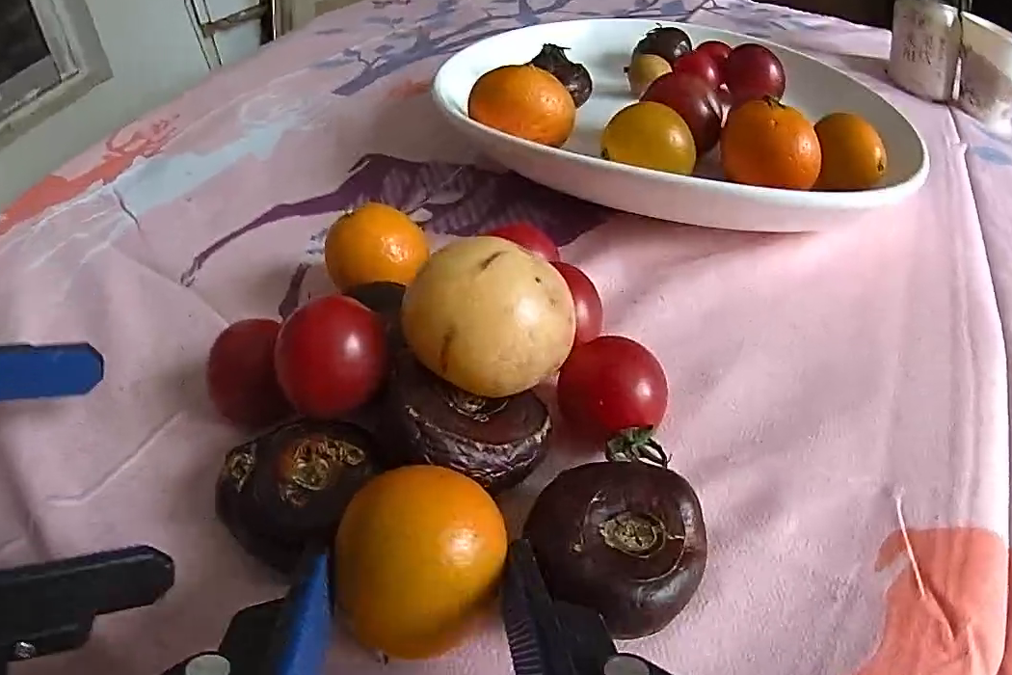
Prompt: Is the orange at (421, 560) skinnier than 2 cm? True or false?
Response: false

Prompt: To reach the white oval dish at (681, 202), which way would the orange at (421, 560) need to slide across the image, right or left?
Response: right

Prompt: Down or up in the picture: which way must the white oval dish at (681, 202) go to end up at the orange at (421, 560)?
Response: down

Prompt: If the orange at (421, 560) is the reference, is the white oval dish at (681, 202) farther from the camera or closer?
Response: farther

